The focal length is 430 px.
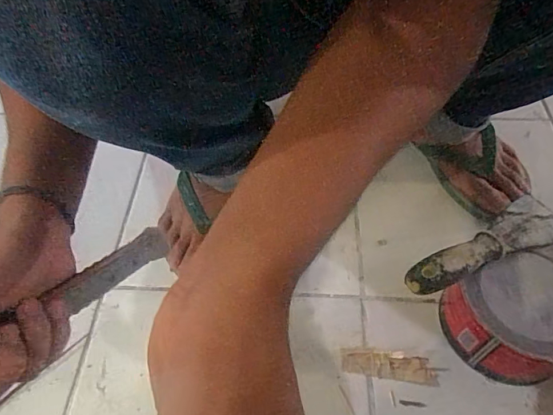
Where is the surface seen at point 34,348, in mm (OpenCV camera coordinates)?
(-153, 89, 268)

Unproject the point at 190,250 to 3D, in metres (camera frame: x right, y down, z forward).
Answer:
(-0.101, 0.050, 0.504)

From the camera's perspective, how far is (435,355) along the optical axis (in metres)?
0.456

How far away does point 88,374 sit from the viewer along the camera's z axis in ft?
1.465

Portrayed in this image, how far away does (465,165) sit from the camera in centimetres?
55.6

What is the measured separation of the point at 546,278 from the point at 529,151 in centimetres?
28.3

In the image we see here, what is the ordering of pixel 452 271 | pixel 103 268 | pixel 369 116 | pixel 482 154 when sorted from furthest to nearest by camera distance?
pixel 482 154 → pixel 452 271 → pixel 103 268 → pixel 369 116

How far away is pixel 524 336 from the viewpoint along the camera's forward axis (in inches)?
15.48

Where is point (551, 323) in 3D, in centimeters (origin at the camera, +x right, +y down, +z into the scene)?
(24.8, 10.5, 40.2)

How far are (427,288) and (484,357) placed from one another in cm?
9.7

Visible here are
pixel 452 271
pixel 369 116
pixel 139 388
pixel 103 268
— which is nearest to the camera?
pixel 369 116

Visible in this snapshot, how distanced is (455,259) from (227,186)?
0.815 ft

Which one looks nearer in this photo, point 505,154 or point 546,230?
point 546,230

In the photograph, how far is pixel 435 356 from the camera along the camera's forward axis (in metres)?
0.456

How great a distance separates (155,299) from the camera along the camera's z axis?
1.637 ft

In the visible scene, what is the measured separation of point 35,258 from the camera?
0.287 meters

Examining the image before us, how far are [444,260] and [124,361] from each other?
33.8 cm

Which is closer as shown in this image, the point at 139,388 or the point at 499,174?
the point at 139,388

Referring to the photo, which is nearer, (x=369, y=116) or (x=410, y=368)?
(x=369, y=116)

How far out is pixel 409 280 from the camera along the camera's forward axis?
395mm

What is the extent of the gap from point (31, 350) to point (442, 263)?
334 mm

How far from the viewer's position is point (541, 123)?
2.124 feet

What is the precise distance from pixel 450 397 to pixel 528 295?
12.4cm
